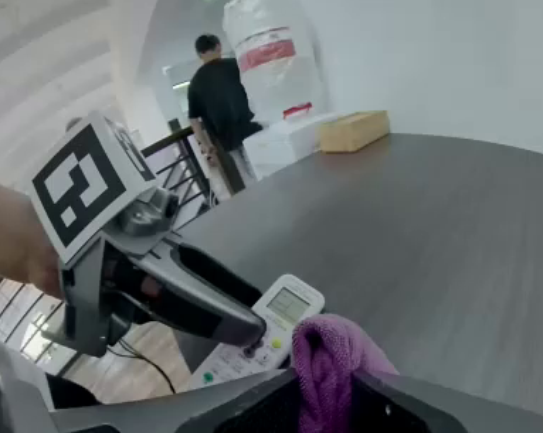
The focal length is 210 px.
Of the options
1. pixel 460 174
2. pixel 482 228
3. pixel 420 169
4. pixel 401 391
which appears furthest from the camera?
pixel 420 169

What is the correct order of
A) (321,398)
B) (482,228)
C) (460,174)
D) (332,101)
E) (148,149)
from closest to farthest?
(321,398), (482,228), (460,174), (332,101), (148,149)

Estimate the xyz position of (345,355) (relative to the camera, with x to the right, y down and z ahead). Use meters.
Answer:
(0.032, 0.064, 0.081)

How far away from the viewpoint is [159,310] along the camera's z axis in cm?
12.8

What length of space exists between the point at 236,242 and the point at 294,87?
59.4cm

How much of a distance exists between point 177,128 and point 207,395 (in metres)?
3.54

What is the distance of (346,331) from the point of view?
87mm

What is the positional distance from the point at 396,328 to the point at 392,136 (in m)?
0.68

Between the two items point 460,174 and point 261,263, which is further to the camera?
point 460,174

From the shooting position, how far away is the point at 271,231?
1.110 feet

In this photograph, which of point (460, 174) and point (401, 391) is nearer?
point (401, 391)

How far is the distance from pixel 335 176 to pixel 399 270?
308 millimetres

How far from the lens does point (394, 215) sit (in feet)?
0.86

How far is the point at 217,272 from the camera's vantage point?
20.6 cm

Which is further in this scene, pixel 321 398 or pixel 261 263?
pixel 261 263

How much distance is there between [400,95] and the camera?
1.900ft

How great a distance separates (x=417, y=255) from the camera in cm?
18.8

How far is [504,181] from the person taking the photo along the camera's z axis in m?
0.24

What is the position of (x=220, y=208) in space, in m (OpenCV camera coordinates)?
(-0.120, -0.020, 0.521)

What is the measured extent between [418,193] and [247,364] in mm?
336

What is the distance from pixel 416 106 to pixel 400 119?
0.07 metres

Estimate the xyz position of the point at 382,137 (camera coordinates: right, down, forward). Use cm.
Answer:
(34.7, -27.4, 64.2)

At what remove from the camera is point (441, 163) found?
1.195 ft
